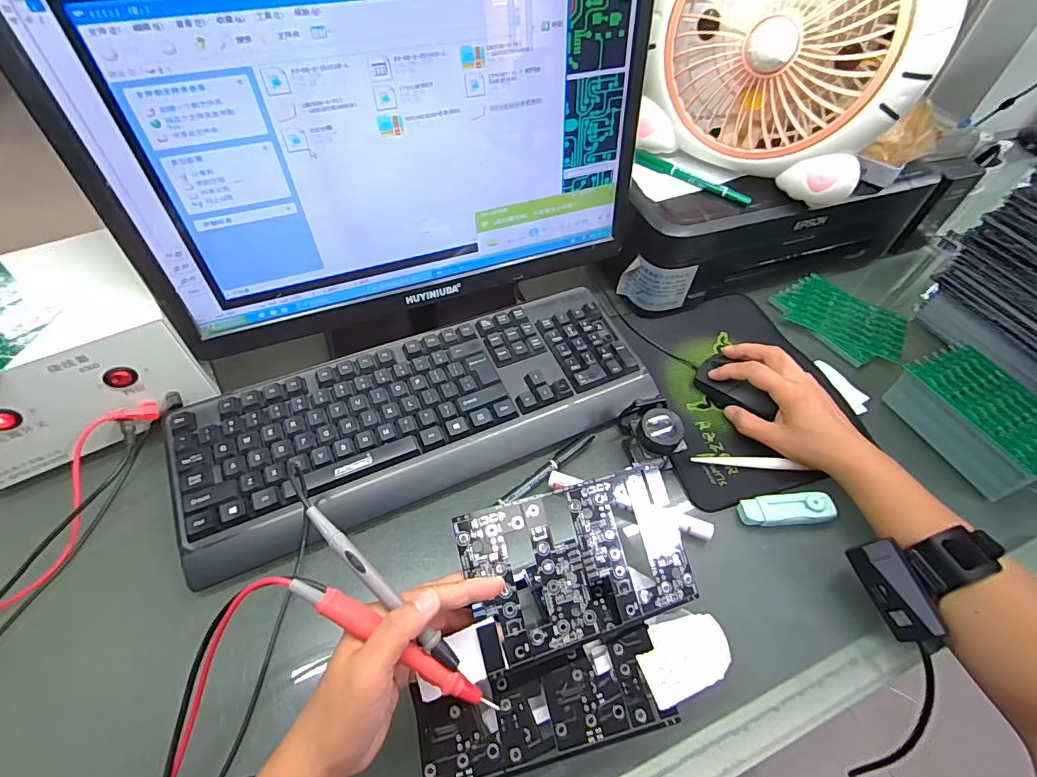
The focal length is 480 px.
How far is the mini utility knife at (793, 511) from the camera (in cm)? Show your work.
Edge pixels: (737, 513), (836, 507)
True size across the line of sight ≈ 8.7 cm
Size in pixels = √((836 - 737)² + (513 - 507)²) = 99 px
Distance = focal length · true size / size in pixels = 480 · 8.7 / 99 = 42.2 cm
